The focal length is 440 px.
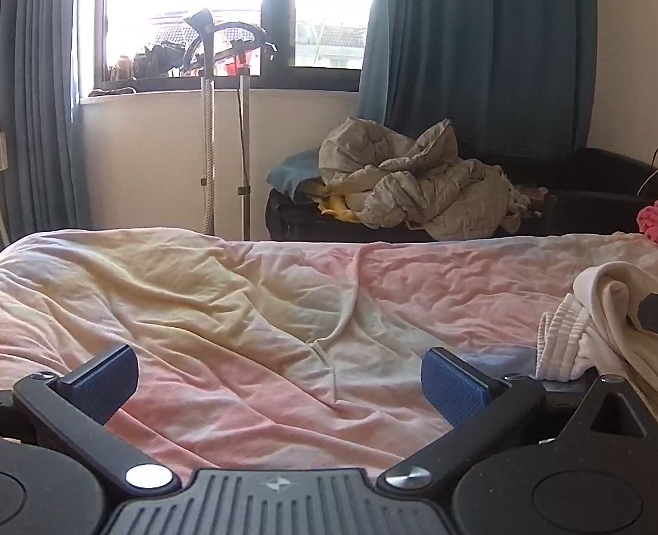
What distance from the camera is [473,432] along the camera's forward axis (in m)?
0.077

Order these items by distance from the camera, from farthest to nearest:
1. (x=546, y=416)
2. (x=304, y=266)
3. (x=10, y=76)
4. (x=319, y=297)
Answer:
(x=10, y=76)
(x=304, y=266)
(x=319, y=297)
(x=546, y=416)

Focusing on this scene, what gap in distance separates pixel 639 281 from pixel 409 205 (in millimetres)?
972

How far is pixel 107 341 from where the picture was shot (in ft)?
1.346

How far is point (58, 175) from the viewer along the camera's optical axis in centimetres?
152.1

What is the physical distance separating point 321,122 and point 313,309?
1362 millimetres

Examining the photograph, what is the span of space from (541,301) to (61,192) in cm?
172.9

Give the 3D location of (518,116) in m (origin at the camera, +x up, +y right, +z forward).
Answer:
(0.665, 0.878, 1.800)

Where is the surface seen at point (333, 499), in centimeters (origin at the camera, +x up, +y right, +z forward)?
(-3.4, 0.1, 5.8)

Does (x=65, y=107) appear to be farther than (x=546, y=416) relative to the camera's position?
Yes

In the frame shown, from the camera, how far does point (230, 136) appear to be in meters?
1.628

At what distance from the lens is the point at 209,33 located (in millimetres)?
1233

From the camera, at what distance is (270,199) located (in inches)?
60.88

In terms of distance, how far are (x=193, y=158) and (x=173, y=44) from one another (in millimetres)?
573

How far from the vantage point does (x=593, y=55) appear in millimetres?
1713

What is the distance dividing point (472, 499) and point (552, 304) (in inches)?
25.13

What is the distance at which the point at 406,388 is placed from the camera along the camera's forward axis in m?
0.409

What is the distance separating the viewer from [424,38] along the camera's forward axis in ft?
5.152

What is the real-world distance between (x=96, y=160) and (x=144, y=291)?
4.655 feet

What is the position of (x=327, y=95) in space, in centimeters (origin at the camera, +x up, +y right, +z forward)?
(69.6, 0.3, 170.7)

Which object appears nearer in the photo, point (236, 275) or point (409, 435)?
point (409, 435)

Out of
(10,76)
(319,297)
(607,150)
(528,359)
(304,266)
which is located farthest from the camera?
(607,150)

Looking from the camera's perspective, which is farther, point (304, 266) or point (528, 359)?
point (304, 266)
